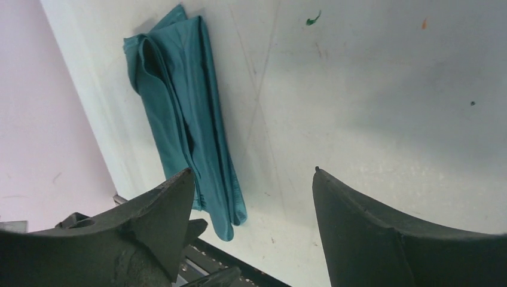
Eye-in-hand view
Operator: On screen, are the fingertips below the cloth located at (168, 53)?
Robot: Yes.
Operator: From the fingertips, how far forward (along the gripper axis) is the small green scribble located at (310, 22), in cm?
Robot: 8.2
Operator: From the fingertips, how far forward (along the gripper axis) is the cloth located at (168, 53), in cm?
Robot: 17.3
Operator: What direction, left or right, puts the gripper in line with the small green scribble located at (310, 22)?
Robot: right
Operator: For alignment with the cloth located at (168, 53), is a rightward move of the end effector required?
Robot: No.
